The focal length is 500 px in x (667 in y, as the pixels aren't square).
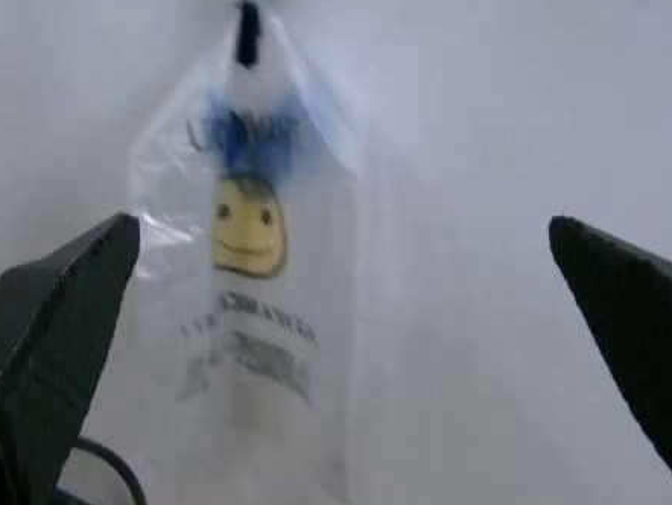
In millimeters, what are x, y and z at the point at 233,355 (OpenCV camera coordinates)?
(-119, 88, 563)

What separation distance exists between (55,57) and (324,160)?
372mm

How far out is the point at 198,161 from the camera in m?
0.467

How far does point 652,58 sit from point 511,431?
0.874 ft

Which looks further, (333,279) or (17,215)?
(17,215)

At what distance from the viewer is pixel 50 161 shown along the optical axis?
592 mm

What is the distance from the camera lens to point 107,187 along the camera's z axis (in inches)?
22.56

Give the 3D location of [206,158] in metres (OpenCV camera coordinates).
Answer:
(-0.128, -0.069, 0.470)

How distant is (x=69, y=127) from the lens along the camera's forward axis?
22.58 inches

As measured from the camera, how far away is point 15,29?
1.868 feet

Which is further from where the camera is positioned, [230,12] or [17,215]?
[17,215]

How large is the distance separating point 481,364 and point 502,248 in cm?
8.6

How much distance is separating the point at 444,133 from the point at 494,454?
23.6 cm

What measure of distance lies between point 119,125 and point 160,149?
0.133 meters

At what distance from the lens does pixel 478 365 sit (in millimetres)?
481

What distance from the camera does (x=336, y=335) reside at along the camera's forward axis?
454 millimetres

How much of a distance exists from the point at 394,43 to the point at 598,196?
196 mm

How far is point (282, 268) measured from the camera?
49.9 centimetres

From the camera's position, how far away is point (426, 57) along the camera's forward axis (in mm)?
439

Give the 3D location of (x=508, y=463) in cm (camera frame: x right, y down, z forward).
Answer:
(16.3, 15.0, 49.1)

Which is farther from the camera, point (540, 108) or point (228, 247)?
point (228, 247)
